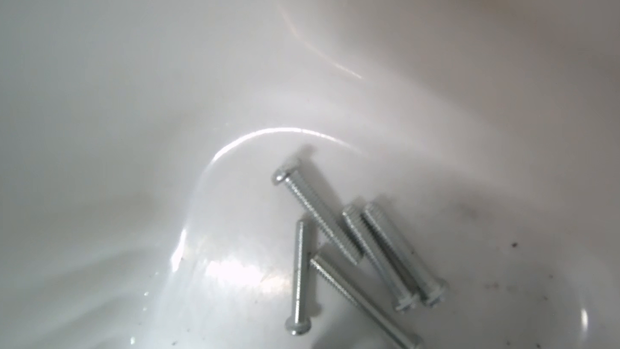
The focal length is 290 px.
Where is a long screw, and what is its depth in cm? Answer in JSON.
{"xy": [406, 343], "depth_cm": 8.9}
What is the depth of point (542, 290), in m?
0.09
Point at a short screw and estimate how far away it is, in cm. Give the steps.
Pixel: (403, 296)
Edges: (351, 204), (409, 308)
Size in the image = √((409 - 351)² + (308 - 204)²) = 119 px
Actual size ≈ 3.4 cm
Distance from the camera = focal length × actual size / size in the image = 290 × 3.4 / 119 = 8.3 cm
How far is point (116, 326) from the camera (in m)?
0.09
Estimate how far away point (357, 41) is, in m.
0.07
